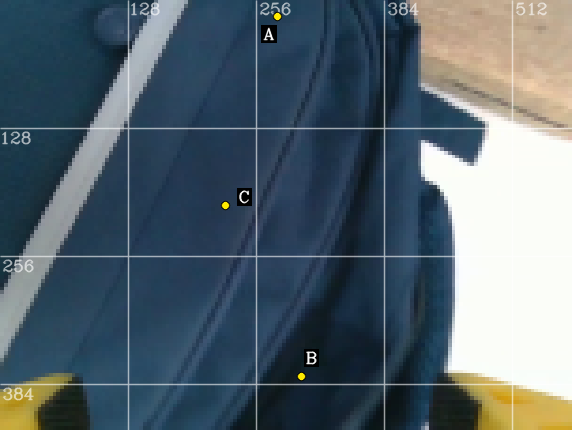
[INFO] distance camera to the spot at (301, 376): 7.0 inches.
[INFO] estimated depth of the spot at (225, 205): 6.3 inches.
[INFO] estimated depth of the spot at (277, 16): 6.6 inches.
